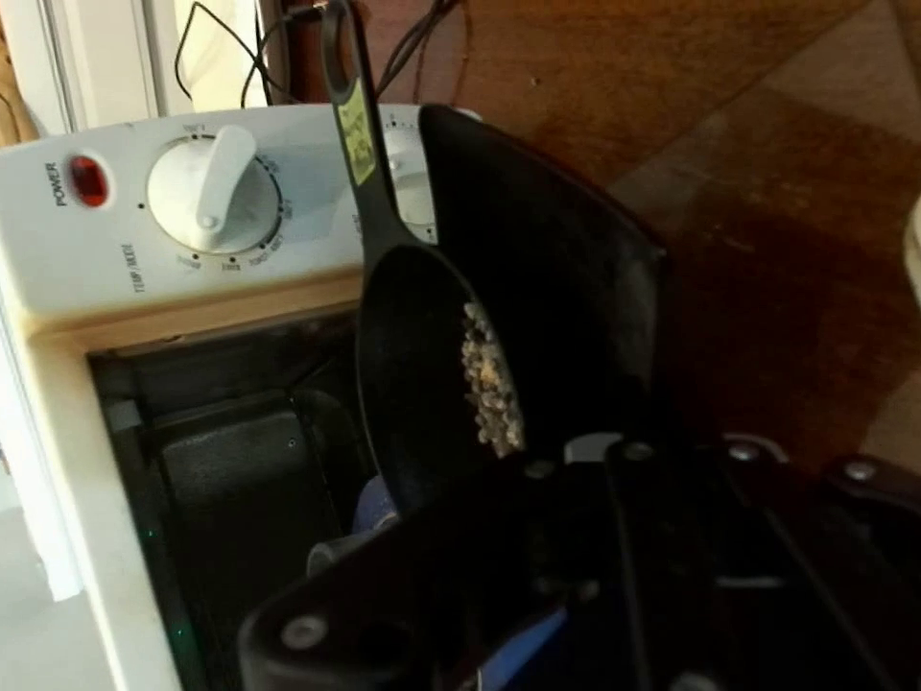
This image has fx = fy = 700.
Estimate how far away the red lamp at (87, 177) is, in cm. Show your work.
True size ~ 1.6 cm
Opposite edges: (84, 155), (93, 206)
Size in pixels = sqrt((93 - 84)**2 + (206 - 155)**2) = 52 px
Depth = focal length * true size / size in pixels = 700 * 1.6 / 52 = 21.5 cm
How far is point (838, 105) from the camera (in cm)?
20.3
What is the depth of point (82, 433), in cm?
20.7
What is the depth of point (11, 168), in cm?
20.4
